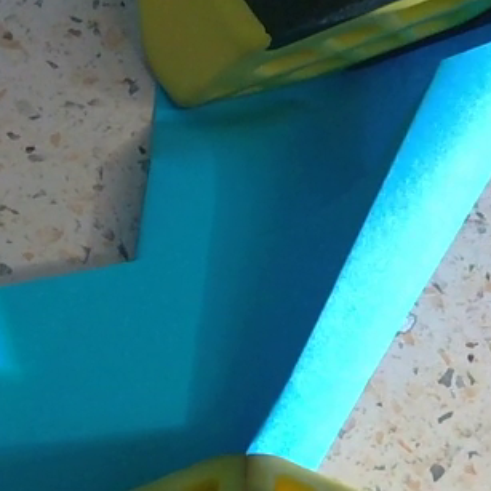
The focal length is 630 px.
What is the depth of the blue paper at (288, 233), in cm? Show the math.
Actual size ~ 6.1 cm
Opposite edges: (249, 98), (342, 421)
Apparent size = sqrt((342 - 249)**2 + (421 - 98)**2) = 336 px
Distance = focal length * actual size / apparent size = 630 * 6.1 / 336 = 11.4 cm
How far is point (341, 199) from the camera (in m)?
0.101
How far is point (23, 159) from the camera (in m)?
0.115
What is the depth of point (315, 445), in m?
0.100
